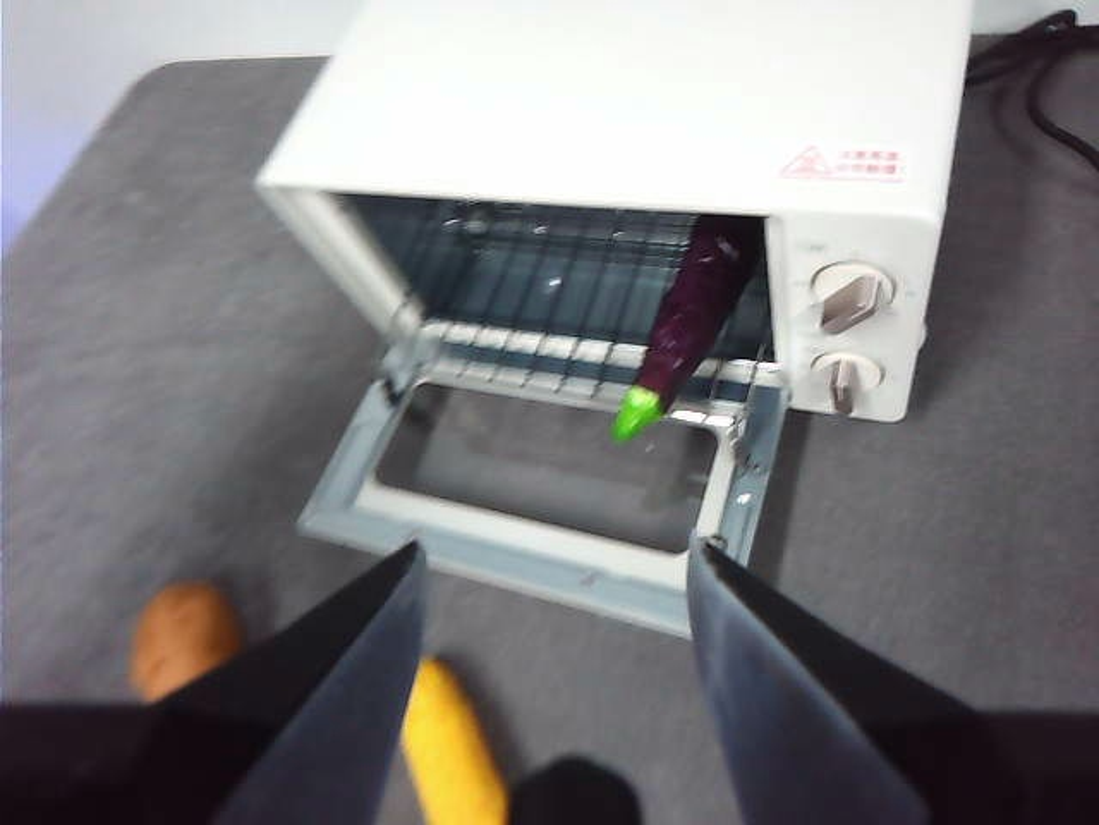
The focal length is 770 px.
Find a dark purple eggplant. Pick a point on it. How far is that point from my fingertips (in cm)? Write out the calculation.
Where the fingertips would meet: pixel (562, 559), depth ≈ 13.4 cm
Dark purple eggplant: pixel (696, 305), depth ≈ 42.5 cm
Ahead = object depth − fingertip depth = 42.5 − 13.4 = 29.1 cm
Right of the fingertips ≈ 7.3 cm
Down from the fingertips ≈ -8.4 cm
Distance = √(ahead² + right² + down²) = √(29.1² + 7.3² + (-8.4)²) = 31.2 cm
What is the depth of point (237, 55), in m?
0.900
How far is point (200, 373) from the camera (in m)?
0.668
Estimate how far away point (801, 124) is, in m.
0.351
